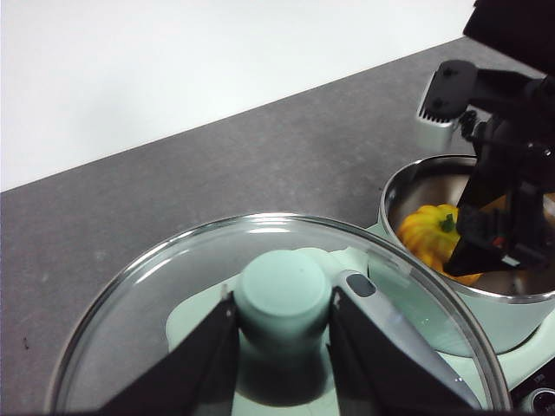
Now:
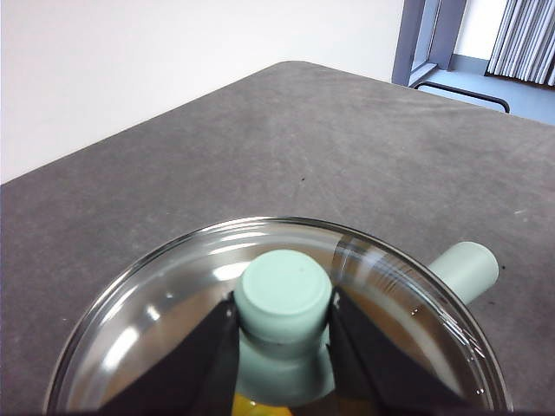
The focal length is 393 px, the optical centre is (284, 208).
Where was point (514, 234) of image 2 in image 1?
out of view
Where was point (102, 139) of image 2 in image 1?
[334, 80]
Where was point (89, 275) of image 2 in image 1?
[331, 169]
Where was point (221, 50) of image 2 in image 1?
[438, 16]
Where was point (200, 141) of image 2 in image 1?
[408, 92]
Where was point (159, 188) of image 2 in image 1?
[375, 122]
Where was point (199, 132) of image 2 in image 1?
[407, 84]
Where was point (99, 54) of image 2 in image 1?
[351, 15]
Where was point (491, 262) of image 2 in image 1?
out of view
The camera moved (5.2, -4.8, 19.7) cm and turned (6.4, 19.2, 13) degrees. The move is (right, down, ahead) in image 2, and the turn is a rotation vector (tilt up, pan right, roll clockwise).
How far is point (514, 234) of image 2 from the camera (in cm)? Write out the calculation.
Same point in image 1: out of view, so can't triangulate
Estimated depth ≈ 42.6 cm
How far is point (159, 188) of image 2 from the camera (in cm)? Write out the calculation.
Same point in image 1: (375, 122)
Lens distortion: small
With the camera's turn undone = (375, 122) rotated by (-6.4, -19.2, -13) degrees = (226, 165)
Disparity in x = 226 - 159 = 67 px
Pixels from centre = 226 - 284 = -58 px
Depth = (focal length × move right - pixels from centre × move ahead) / disparity = (393 × 5.2 - (-58) × 19.7) / 67 = (2043.6 - (-1142.6)) / 67 = 3186.2 / 67 = 47.6 cm
